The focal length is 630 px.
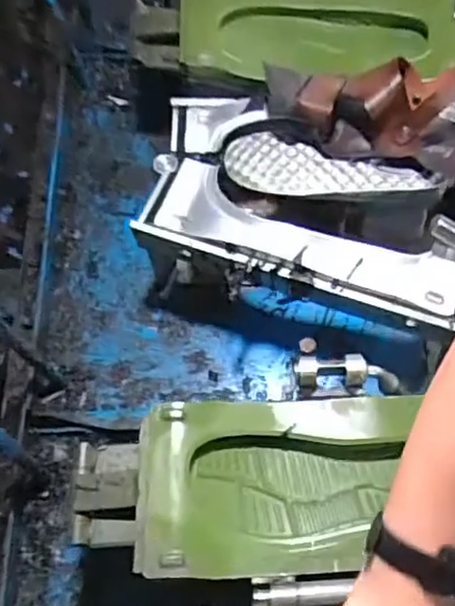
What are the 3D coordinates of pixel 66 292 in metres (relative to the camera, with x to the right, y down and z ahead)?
(-0.216, -0.009, 0.936)

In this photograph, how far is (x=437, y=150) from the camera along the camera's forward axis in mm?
749

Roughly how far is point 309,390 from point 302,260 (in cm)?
15.1

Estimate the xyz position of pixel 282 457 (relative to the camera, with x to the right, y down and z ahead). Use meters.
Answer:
(0.057, 0.163, 0.643)

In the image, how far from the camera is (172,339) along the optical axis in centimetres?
87.3

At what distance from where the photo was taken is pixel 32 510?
764mm

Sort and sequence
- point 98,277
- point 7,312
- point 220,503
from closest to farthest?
point 220,503
point 98,277
point 7,312

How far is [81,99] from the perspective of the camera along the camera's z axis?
1088 millimetres

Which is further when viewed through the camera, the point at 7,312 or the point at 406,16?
the point at 7,312

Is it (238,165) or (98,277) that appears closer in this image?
(238,165)

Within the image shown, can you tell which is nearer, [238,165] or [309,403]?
[309,403]

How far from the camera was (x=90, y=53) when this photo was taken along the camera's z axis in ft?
3.74

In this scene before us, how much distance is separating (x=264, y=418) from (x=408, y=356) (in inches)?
10.72

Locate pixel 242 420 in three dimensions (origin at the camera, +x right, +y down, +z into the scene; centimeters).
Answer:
(1.6, 12.1, 63.2)

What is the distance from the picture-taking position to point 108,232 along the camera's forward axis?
0.98 m

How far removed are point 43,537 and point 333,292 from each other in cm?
44.7

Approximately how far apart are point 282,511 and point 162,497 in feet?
0.39

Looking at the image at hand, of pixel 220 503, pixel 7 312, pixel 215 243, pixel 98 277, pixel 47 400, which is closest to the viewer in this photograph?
pixel 220 503

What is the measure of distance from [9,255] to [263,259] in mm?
1376

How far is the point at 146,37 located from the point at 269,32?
0.17 m

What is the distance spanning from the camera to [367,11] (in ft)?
3.11

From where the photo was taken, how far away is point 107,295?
924mm

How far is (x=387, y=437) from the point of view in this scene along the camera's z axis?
1.999 feet
